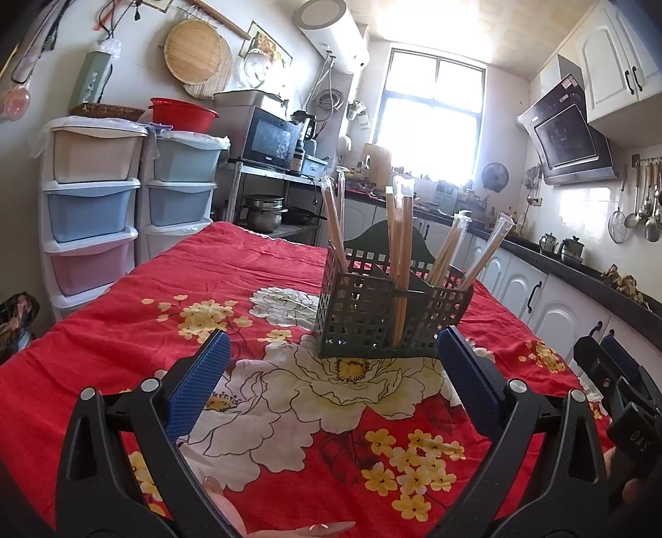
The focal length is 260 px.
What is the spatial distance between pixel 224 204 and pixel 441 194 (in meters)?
1.978

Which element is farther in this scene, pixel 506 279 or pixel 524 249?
pixel 506 279

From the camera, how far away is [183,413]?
61 mm

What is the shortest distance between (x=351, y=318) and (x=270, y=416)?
0.434 feet

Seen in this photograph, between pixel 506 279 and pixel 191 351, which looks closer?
pixel 191 351

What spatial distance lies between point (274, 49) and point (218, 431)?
2.018 metres

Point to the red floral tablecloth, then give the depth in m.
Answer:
[164,290], 0.307 m

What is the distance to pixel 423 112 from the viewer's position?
2277 millimetres

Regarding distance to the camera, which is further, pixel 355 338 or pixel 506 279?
pixel 506 279

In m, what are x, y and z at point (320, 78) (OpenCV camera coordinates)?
(-0.082, -1.614, 1.789)

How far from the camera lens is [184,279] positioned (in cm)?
35.2

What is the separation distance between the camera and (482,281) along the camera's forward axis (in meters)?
1.386

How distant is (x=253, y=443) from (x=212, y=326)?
0.168 metres

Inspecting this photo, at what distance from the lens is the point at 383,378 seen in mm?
251

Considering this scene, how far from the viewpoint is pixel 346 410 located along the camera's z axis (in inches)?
7.96

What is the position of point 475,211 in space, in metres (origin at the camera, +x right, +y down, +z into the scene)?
(1.398, -0.509, 2.148)

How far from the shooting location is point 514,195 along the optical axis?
6.617 ft

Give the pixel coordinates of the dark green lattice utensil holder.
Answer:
[372,314]

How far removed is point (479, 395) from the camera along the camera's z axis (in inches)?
2.67
